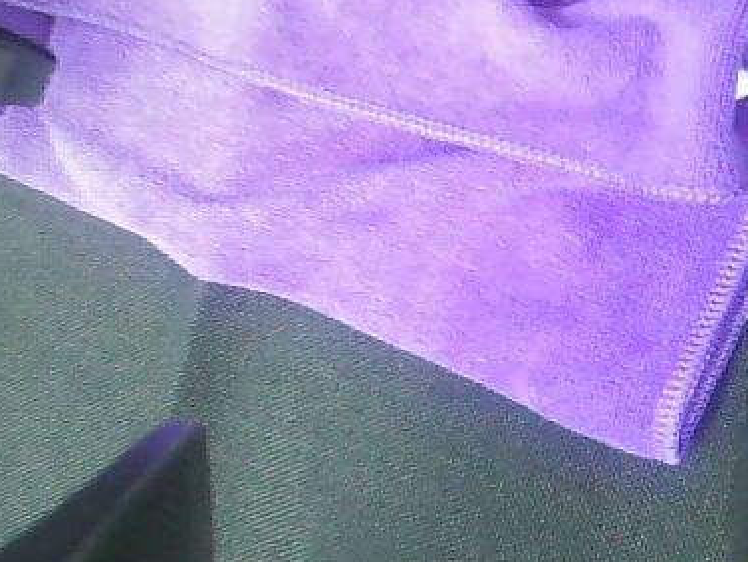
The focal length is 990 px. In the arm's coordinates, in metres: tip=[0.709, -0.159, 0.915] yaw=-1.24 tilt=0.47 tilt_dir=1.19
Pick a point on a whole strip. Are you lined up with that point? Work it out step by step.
Whole strip: at (423, 169)
Going straight down, the gripper lands at: (652, 321)
Error right in the image ≈ -0.063 m
Error up in the image ≈ 0.039 m
Image right, in the arm's axes = (cos(yaw), sin(yaw)) = (cos(-1.24), sin(-1.24)) = (0.325, -0.946)
Image up, in the arm's axes = (-sin(yaw), cos(yaw)) = (0.946, 0.325)
Move = error right × image right + error up × image up = -0.063 × (0.325, -0.946) + 0.039 × (0.946, 0.325) = (0.016, 0.072) m
Goal = tip + move = (0.709, -0.159) + (0.016, 0.072) = (0.725, -0.087) m
Length of the move = √(0.016² + 0.072²) = 0.074 m
Lined up (within 0.02 m)? 0.074 ≥ 0.02, so no
